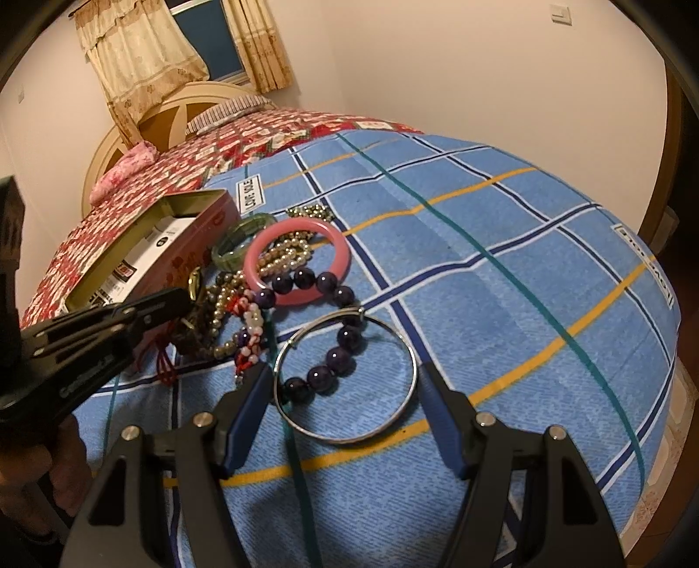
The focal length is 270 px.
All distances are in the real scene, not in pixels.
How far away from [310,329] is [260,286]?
0.158 ft

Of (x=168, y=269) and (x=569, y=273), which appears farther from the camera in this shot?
(x=168, y=269)

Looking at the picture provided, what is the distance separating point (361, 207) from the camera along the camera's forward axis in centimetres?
23.4

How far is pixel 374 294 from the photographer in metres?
0.167

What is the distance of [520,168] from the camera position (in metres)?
0.216

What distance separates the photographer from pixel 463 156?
255 millimetres

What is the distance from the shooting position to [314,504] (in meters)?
0.093

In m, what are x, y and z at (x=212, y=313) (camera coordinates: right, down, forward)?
(-0.093, 0.011, 0.179)

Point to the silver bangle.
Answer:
(345,376)

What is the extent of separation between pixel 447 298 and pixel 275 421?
0.119m

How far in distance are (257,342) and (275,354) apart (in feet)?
0.048

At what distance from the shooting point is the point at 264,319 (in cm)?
17.5

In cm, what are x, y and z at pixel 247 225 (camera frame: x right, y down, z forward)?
(-9.1, -7.2, 24.4)

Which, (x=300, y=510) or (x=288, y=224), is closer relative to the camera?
(x=300, y=510)

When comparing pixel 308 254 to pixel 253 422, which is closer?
pixel 253 422

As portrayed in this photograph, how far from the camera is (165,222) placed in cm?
30.4

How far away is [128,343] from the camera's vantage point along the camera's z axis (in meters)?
0.087

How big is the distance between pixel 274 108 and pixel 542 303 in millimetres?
2116
